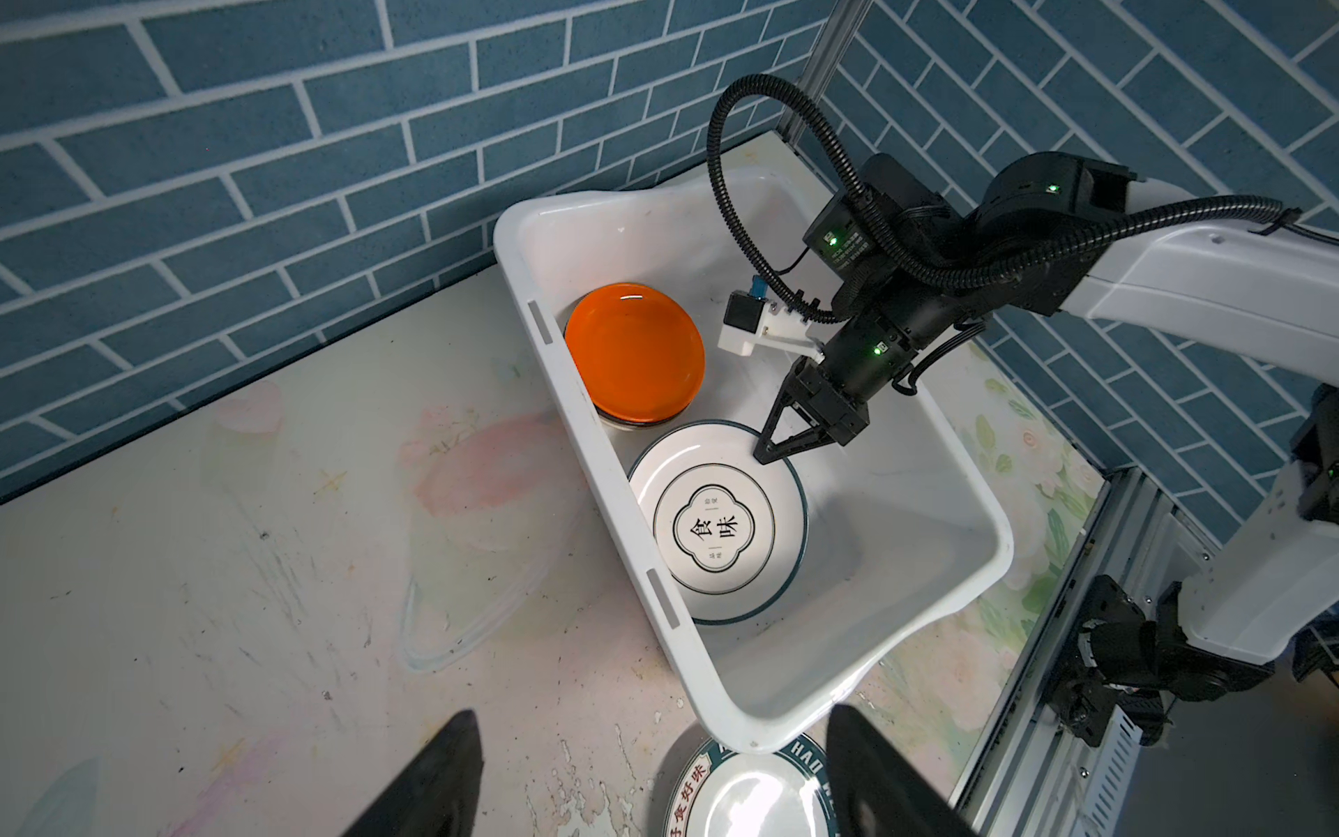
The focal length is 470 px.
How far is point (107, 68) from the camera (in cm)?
24.0
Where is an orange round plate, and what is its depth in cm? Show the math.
Location: (634, 341)
Edges: (607, 286), (669, 418)
Span in the image = √((669 - 607)² + (418 - 286)²) = 146 px
Actual span ≈ 14.7 cm
Distance = focal length · actual span / span in the image = 470 · 14.7 / 146 = 47.3 cm
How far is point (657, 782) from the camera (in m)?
0.399
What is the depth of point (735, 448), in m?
0.487
